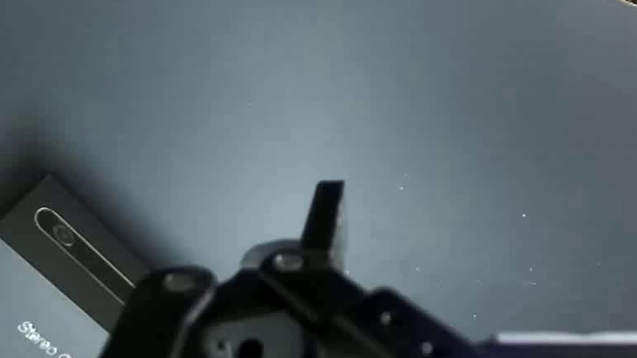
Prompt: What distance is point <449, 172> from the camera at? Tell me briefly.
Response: Estimated at 53.9 cm.

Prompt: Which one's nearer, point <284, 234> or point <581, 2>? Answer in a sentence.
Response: I'd say point <581, 2>.

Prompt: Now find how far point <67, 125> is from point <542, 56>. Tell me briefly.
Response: Estimated: 39.4 cm.

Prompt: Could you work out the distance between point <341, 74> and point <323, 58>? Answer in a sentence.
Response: The distance is about 2.0 cm.

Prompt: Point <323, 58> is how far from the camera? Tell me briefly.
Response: Around 49.5 cm.

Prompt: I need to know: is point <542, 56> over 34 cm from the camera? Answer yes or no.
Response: yes

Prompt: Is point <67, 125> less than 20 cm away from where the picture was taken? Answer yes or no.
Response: no

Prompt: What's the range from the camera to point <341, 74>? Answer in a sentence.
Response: That's 50.1 cm.

